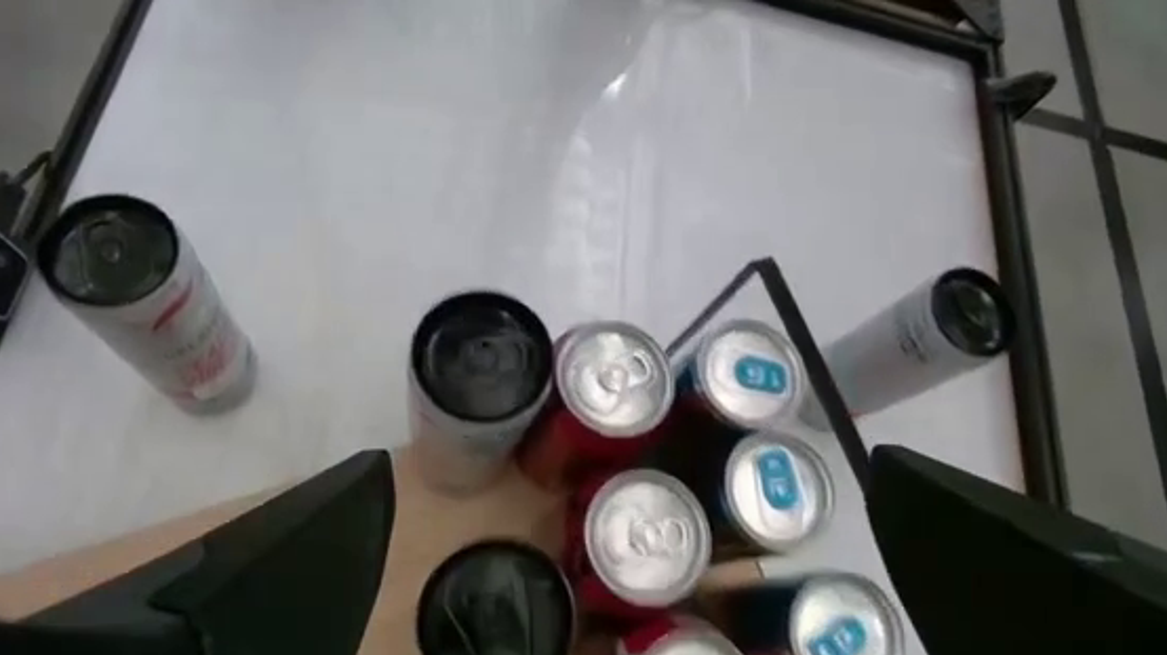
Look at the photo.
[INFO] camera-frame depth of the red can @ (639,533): 285mm
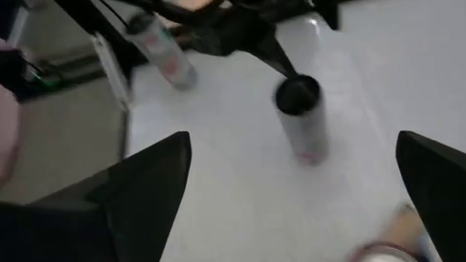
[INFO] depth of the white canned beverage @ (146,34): 459mm
